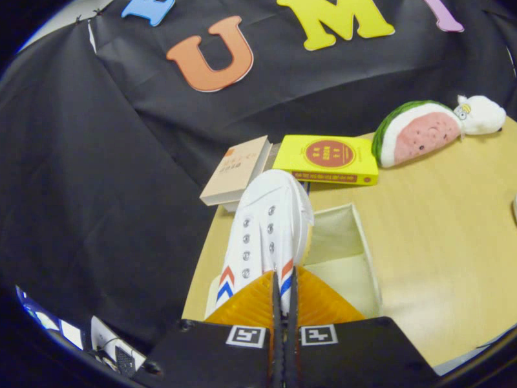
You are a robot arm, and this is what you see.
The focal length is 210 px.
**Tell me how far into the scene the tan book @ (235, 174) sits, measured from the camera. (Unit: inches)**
The depth is 21.7 inches.

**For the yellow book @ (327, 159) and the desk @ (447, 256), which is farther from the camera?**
Farther: the yellow book

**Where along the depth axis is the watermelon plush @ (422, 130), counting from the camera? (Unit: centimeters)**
I'd estimate 43.2 centimeters.

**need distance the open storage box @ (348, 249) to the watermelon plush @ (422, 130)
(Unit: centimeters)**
My estimate is 38.7 centimeters.

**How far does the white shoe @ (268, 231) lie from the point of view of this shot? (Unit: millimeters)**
That's 159 millimeters.

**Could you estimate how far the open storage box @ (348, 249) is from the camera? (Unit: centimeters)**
About 33.5 centimeters from the camera.

